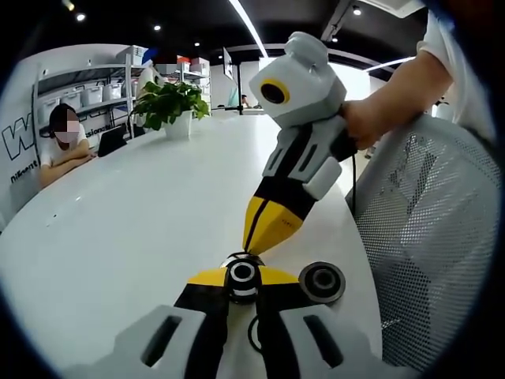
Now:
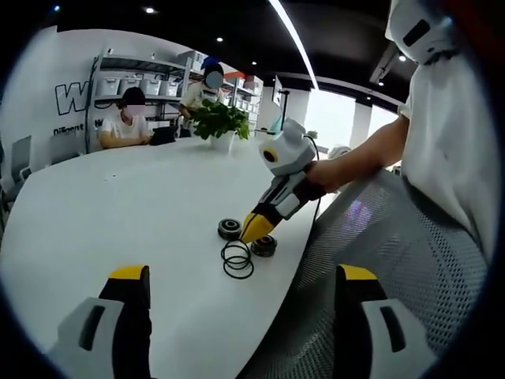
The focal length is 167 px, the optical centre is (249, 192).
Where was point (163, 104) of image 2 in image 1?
[110, 110]
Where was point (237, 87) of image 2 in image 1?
[184, 72]
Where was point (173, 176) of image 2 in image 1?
[123, 189]
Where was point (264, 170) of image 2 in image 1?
[241, 145]
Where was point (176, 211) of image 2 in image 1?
[132, 258]
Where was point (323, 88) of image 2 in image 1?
[273, 54]
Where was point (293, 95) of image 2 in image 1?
[243, 67]
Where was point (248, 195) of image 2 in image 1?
[238, 187]
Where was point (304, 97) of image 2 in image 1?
[254, 67]
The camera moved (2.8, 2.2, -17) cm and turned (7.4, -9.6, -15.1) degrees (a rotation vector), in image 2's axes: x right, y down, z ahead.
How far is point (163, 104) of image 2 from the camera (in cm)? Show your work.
In image 1: (110, 110)
Lens distortion: too large to triangulate
Estimated depth ~ 245.6 cm
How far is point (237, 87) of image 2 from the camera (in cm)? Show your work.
In image 1: (184, 72)
Lens distortion: too large to triangulate
Estimated depth ~ 344.4 cm
